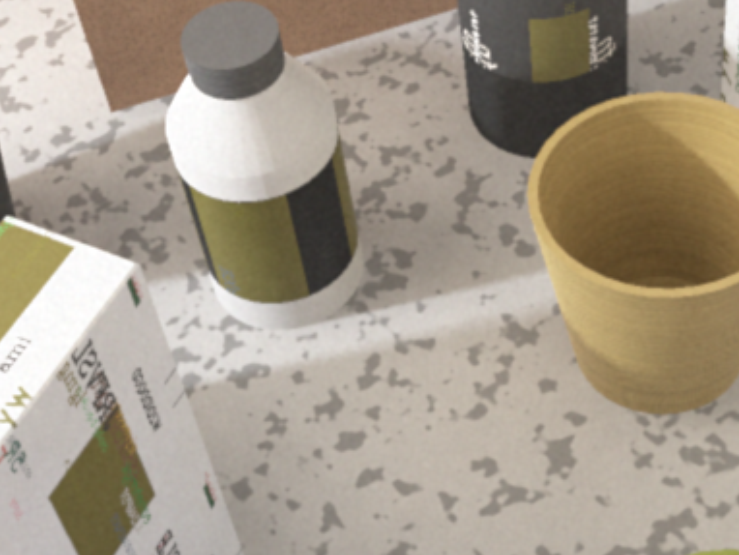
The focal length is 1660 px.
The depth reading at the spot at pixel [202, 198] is 0.526 metres.
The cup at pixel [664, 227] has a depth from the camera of 0.546 metres.
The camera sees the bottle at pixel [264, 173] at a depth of 0.510 metres.
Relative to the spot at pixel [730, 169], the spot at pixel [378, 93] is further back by 0.120 metres.
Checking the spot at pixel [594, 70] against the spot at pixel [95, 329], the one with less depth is the spot at pixel [95, 329].
